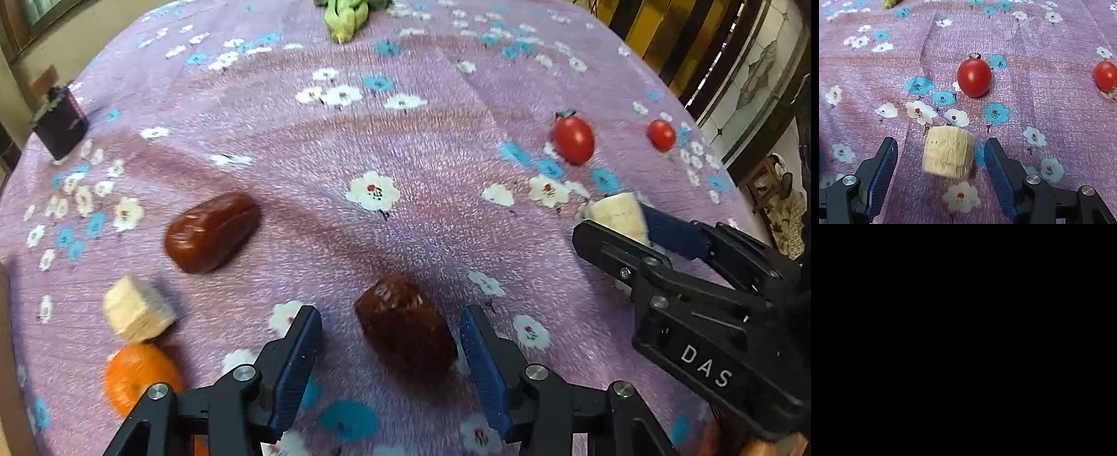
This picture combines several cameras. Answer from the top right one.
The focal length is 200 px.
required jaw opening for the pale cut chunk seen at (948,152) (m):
0.033
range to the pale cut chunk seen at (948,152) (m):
0.112
